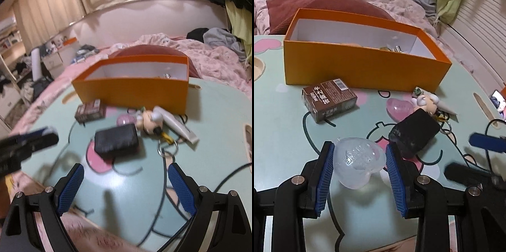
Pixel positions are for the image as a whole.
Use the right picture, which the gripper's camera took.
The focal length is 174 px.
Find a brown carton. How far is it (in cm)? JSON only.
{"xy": [329, 100], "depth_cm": 19.3}
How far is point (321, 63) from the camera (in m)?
0.206
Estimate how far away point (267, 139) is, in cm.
16.3
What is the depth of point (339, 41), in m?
0.316
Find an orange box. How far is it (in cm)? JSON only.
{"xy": [360, 66], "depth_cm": 21.7}
